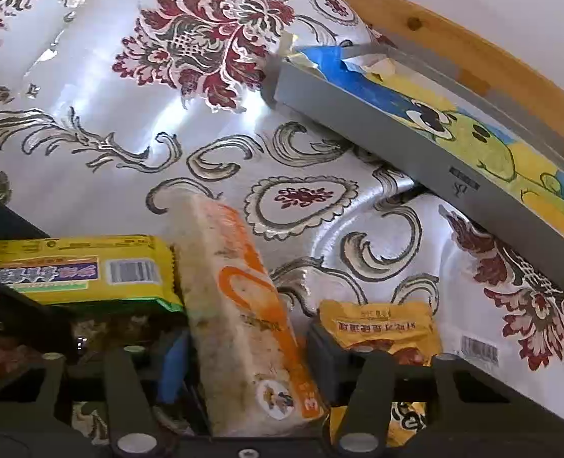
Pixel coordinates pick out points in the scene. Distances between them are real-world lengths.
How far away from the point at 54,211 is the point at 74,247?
0.047 m

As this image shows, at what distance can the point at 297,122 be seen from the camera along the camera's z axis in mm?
320

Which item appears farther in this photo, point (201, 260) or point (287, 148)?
point (287, 148)

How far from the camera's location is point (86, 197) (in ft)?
0.672

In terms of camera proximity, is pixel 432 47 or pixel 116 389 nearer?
pixel 116 389

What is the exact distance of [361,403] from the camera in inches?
2.72

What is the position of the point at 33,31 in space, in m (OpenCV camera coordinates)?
(-0.221, -0.186, 0.257)

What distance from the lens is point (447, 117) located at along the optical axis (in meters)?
0.406

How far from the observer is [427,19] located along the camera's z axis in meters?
0.427

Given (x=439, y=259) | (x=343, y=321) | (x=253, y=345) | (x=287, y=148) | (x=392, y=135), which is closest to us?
(x=253, y=345)

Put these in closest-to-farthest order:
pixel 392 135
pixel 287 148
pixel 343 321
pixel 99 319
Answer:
pixel 99 319
pixel 343 321
pixel 392 135
pixel 287 148

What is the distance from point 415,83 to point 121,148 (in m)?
0.378

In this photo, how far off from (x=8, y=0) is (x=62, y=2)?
0.058 m

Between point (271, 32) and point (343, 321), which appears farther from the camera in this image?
point (271, 32)

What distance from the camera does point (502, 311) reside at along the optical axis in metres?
0.206

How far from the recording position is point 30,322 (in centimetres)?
11.7

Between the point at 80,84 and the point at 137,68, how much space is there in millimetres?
57

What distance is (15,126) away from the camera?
0.188m

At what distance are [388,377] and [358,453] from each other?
31 mm

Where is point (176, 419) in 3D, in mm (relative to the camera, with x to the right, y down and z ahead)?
(-43, 81, 142)

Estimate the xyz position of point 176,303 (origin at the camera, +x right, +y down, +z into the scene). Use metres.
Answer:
(-0.047, 0.033, 0.163)

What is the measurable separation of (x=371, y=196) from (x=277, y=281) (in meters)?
0.089

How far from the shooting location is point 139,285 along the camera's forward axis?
15.8 cm
